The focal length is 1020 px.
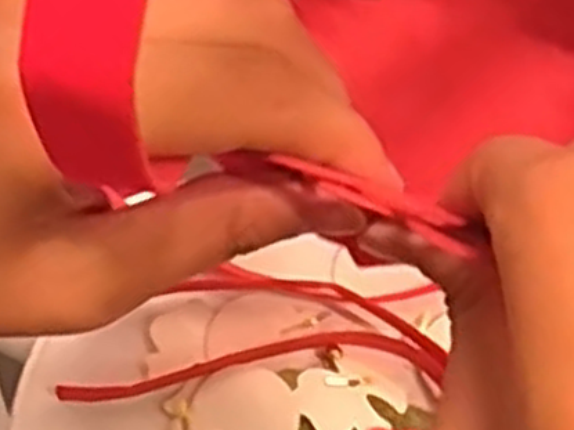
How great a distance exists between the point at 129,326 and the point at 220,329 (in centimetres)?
3.8

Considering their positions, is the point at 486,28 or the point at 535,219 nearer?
the point at 535,219

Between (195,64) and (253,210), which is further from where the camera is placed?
(253,210)

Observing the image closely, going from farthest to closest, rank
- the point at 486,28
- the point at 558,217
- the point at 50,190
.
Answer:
the point at 486,28 > the point at 50,190 > the point at 558,217

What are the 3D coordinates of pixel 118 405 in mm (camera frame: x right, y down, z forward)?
(-66, 75, 399)

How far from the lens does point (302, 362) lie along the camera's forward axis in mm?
417

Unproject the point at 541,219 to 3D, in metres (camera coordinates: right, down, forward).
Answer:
(0.038, 0.001, 0.159)

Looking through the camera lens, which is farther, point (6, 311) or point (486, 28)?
point (486, 28)

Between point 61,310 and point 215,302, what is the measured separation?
0.222 m

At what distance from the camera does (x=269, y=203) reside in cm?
20.4

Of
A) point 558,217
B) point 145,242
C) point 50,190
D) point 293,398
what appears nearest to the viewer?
point 558,217

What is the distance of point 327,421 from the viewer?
40.2cm

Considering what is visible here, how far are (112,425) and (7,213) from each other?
0.234 m

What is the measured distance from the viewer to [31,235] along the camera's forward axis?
18.6 centimetres

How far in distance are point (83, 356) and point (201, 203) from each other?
8.45 inches

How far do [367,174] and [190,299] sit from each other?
0.222 m

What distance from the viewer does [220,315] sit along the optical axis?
417 mm

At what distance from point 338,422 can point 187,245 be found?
0.715ft

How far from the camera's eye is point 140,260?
0.654ft

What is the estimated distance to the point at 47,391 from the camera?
1.295 ft

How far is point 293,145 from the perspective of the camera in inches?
7.51

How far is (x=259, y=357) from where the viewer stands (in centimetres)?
40.7

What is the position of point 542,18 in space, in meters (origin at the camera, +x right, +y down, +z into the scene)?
(0.063, -0.049, 0.261)
